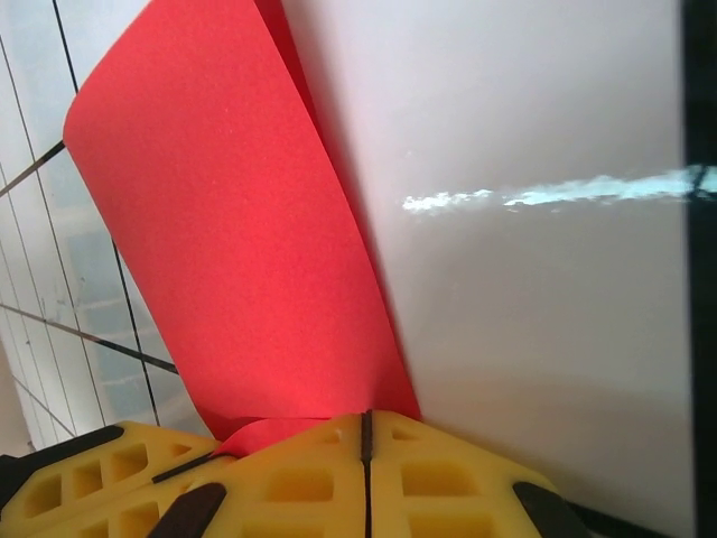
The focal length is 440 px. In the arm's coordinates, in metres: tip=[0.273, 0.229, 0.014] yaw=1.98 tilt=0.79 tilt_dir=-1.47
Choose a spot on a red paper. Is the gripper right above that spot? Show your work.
Red paper: at (193, 140)
Spot straight below the gripper: (381, 428)
Error right in the image ≈ -0.046 m
Error up in the image ≈ 0.062 m
Image right, in the arm's axes = (cos(yaw), sin(yaw)) = (cos(1.98), sin(1.98)) = (-0.398, 0.917)
Image up, in the arm's axes = (-sin(yaw), cos(yaw)) = (-0.917, -0.398)
Move = error right × image right + error up × image up = -0.046 × (-0.398, 0.917) + 0.062 × (-0.917, -0.398) = (-0.039, -0.067) m
Goal = tip + move = (0.273, 0.229) + (-0.039, -0.067) = (0.234, 0.162) m
Length of the move = √((-0.039)² + (-0.067)²) = 0.078 m
Lined up (within 0.02 m)? 0.078 ≥ 0.02, so no
